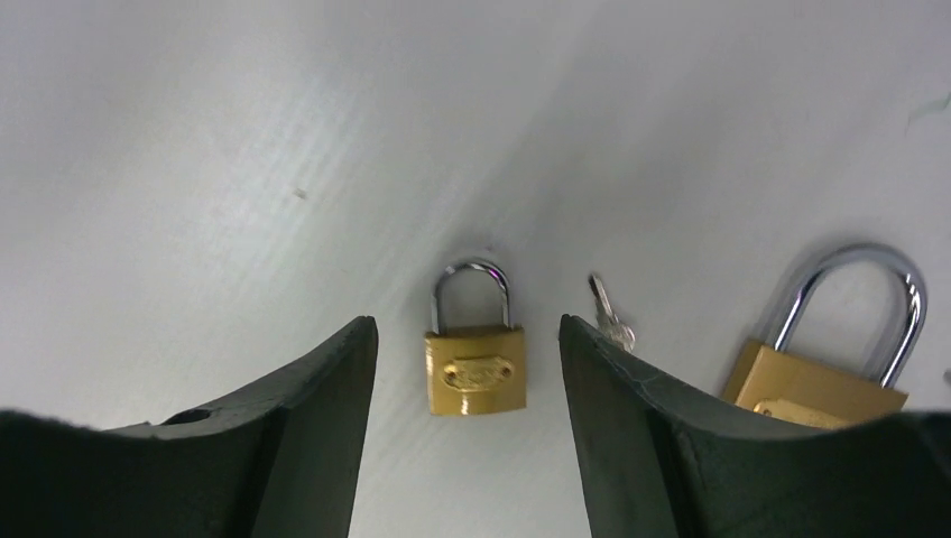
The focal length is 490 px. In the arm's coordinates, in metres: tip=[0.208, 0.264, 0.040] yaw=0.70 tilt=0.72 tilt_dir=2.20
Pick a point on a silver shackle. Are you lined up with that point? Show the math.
Silver shackle: pixel (873, 252)
Going straight down, the gripper lands at: (463, 300)
Offset right in the picture ≈ 0.159 m
Offset up in the picture ≈ 0.016 m
Picture right, in the arm's axes = (cos(yaw), sin(yaw)) = (cos(0.70), sin(0.70)) = (0.765, 0.644)
Picture up, in the arm's axes = (-sin(yaw), cos(yaw)) = (-0.644, 0.765)
Move = offset right × picture right + offset up × picture up = 0.159 × (0.765, 0.644) + 0.016 × (-0.644, 0.765) = (0.111, 0.115) m
Goal = tip + move = (0.208, 0.264) + (0.111, 0.115) = (0.319, 0.379) m
Length of the move = √(0.111² + 0.115²) = 0.160 m
Lined up (within 0.02 m)? 0.160 ≥ 0.02, so no
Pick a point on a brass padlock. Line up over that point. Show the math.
Brass padlock: pixel (473, 353)
Going straight down, the gripper lands at: (463, 300)
Offset right in the picture ≈ 0.004 m
Offset up in the picture ≈ -0.019 m
Picture right, in the arm's axes = (cos(yaw), sin(yaw)) = (cos(0.70), sin(0.70)) = (0.765, 0.644)
Picture up, in the arm's axes = (-sin(yaw), cos(yaw)) = (-0.644, 0.765)
Move = offset right × picture right + offset up × picture up = 0.004 × (0.765, 0.644) + (-0.019) × (-0.644, 0.765) = (0.015, -0.012) m
Goal = tip + move = (0.208, 0.264) + (0.015, -0.012) = (0.223, 0.252) m
Length of the move = √(0.015² + (-0.012)²) = 0.019 m
Already lined up (within 0.02 m)? 0.019 < 0.02, so yes
